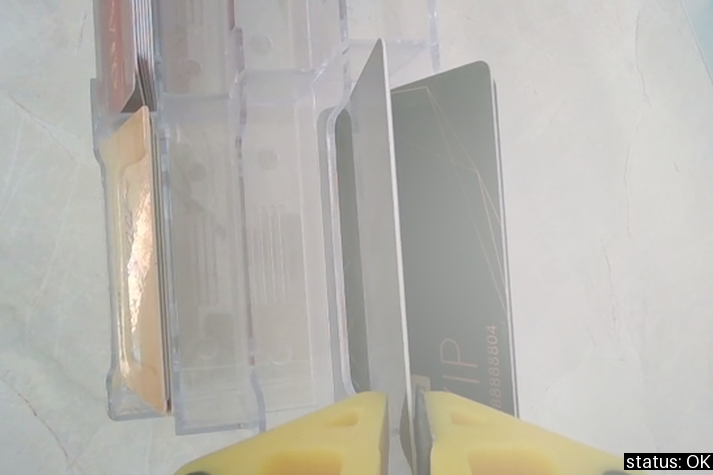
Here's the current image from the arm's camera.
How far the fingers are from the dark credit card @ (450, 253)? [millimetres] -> 36 mm.
